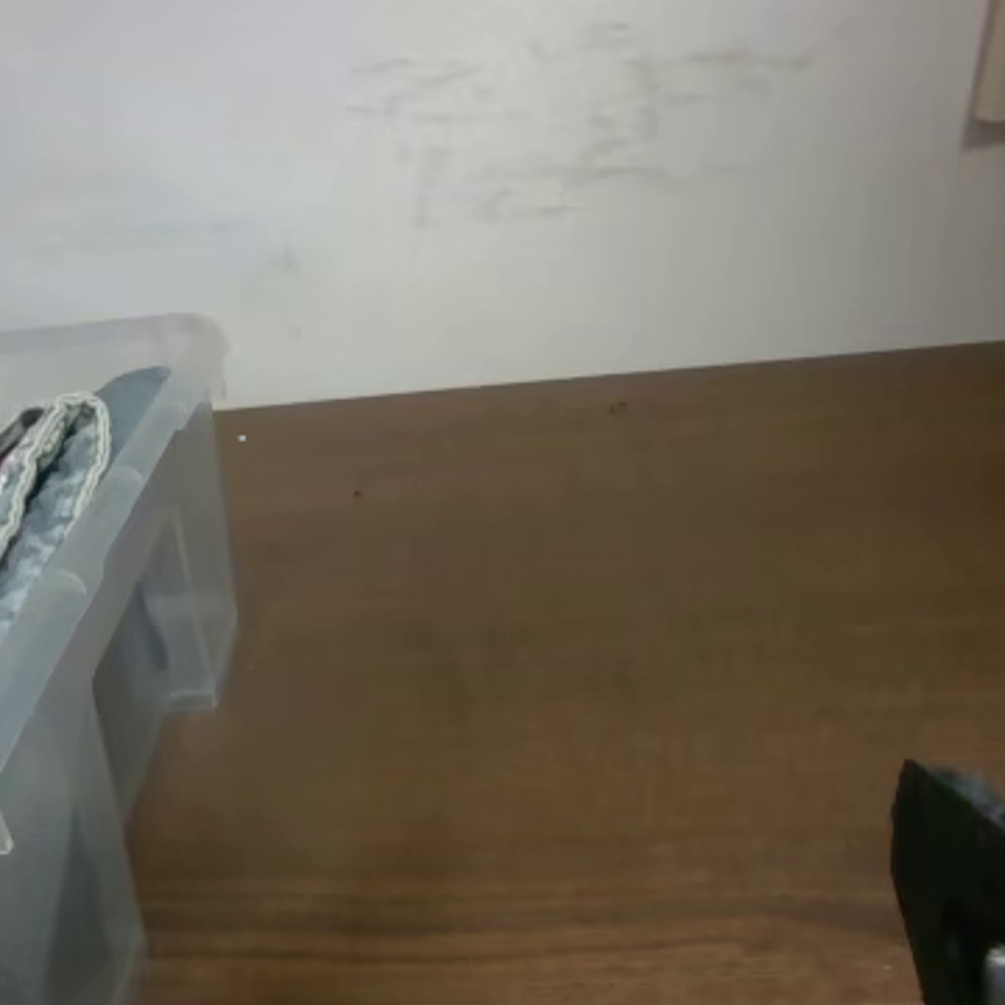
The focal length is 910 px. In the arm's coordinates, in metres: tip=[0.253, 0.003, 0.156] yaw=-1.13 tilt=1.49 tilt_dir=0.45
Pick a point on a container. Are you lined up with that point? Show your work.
Container: pixel (46, 693)
Spot straight below the gripper: below the picture
Offset right in the picture ~ -0.077 m
Offset up in the picture ~ 0.079 m
Picture right, in the arm's axes = (cos(yaw), sin(yaw)) = (cos(-1.13), sin(-1.13)) = (0.427, -0.904)
Picture up, in the arm's axes = (-sin(yaw), cos(yaw)) = (0.904, 0.427)
Move = offset right * picture right + offset up * picture up = -0.077 * (0.427, -0.904) + 0.079 * (0.904, 0.427) = (0.039, 0.103) m
Target = tip + move = (0.253, 0.003) + (0.039, 0.103) = (0.292, 0.106) m
Distance to move = sqrt(0.039**2 + 0.103**2) = 0.110 m
Lined up (within 0.02 m)? 0.110 >= 0.02, so no
